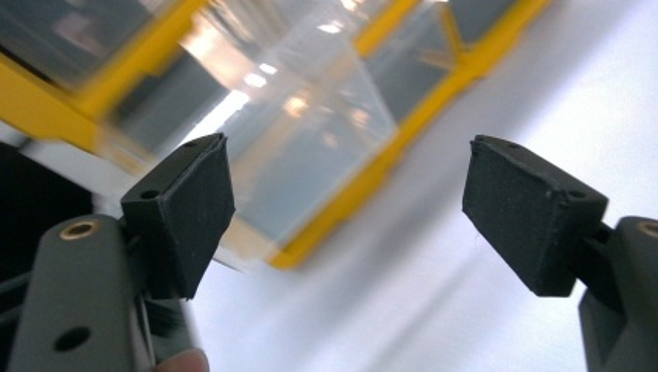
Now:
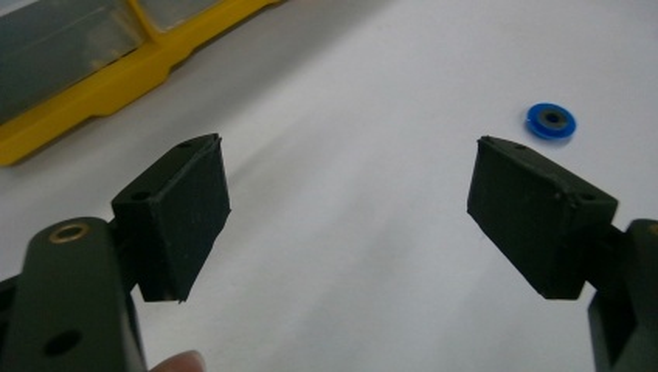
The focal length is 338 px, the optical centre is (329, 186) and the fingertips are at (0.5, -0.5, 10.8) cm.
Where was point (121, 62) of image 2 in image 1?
[351, 175]
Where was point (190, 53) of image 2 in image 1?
[403, 154]
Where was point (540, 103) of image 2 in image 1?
out of view
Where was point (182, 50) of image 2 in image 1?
[393, 153]
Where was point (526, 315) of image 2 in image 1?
out of view
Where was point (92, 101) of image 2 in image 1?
[335, 210]
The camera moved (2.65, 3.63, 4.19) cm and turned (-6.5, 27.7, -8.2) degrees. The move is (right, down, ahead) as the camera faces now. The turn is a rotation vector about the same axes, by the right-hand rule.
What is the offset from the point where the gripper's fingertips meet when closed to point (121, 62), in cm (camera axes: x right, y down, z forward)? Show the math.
Match in image 1: (351, 175)
Lens distortion: small
Corrected for the turn = (351, 175) rotated by (6.5, -27.7, 8.2) degrees = (183, 124)
Parallax in x = 183 - 121 = 62 px
Pixels from centre = 183 - 329 = -146 px
Depth = (focal length * move right - pixels from centre * move ahead) / parallax = (338 * 2.65 - (-146) * 4.19) / 62 = (895.7 - (-611.74)) / 62 = 1507.44 / 62 = 24.3 cm
Right of the camera = (x - centre x) * depth / focal length = (121 - 329) * 24.3 / 338 = -15.0 cm
Down from the camera = (y - centre y) * depth / focal length = (62 - 186) * 24.3 / 338 = -8.9 cm
From the fingertips = (right, down, depth) - fingertips = (-15.0, -8.9, 24.3) - (0.5, -0.5, 10.8) = (-15.5, -8.4, 13.5) cm
Would closing now pinch that exact spot? no
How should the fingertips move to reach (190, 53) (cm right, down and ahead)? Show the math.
Match in image 1: (403, 154)
Lens distortion: small
Corrected for the turn = (403, 154) rotated by (6.5, -27.7, 8.2) degrees = (243, 113)
Parallax in y = 113 - 53 = 60 px
Pixels from centre = 113 - 186 = -73 px
Depth = (focal length * move down - pixels from centre * move ahead) / parallax = (338 * 3.63 - (-73) * 4.19) / 60 = (1226.94 - (-305.87)) / 60 = 1532.81 / 60 = 25.5 cm
Right of the camera: about -10.6 cm
Down from the camera: about -10.1 cm
From the fingertips = (right, down, depth) - fingertips = (-10.6, -10.1, 25.5) - (0.5, -0.5, 10.8) = (-11.1, -9.6, 14.7) cm
Would closing now pinch that exact spot? no
